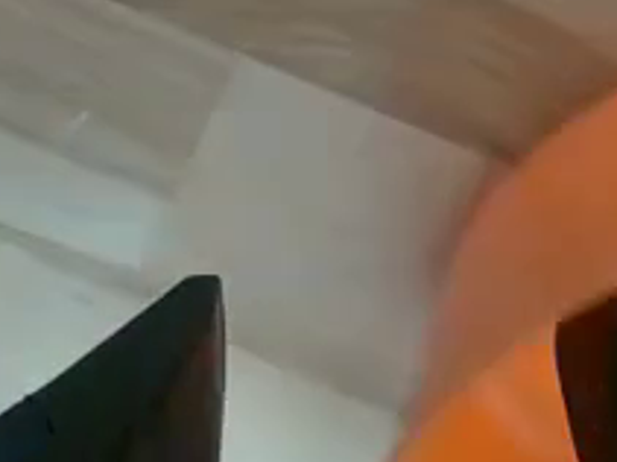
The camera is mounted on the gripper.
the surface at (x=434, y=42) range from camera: 11.7 centimeters
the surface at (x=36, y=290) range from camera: 15.3 centimeters
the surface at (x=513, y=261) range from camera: 11.3 centimeters
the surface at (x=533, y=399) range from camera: 14.4 centimeters
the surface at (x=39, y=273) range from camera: 15.0 centimeters
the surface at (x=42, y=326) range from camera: 15.9 centimeters
